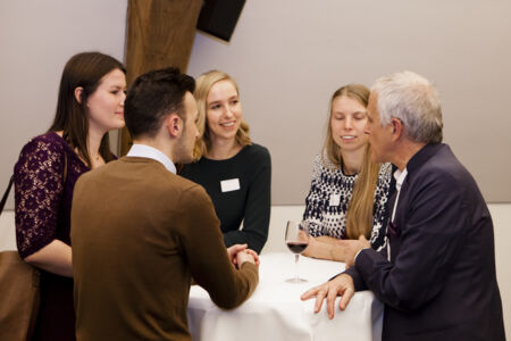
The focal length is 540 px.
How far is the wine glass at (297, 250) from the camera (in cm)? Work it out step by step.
Edges: (295, 221), (297, 283)
True size ≈ 22.8 cm
Apparent size = √((297 − 295)² + (283 − 221)²) = 62 px
Distance = focal length × true size ÷ apparent size = 540 × 22.8 ÷ 62 = 198.6 cm
